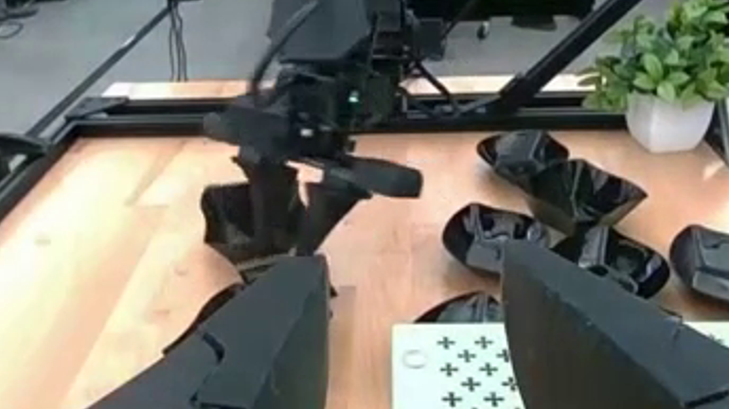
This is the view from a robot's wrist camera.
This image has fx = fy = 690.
(1) How far away from the viewer does point x=274, y=172 sit?
Solution: 0.532 metres
(2) i need the depth for point x=607, y=183
Solution: 0.630 metres
(3) What's the spatial distance between point x=607, y=183 and point x=274, y=172?
Solution: 0.306 metres
(4) Give me the depth of point x=130, y=342.
Solution: 0.510 metres
(5) Can you tell if point x=700, y=189 is closer to the camera than point x=75, y=1?
Solution: yes
(6) Calculate the distance from point x=75, y=1 to point x=704, y=155.
Solution: 5.223 metres
(7) Point x=526, y=382 or point x=704, y=155, which one's closer?
Solution: point x=526, y=382
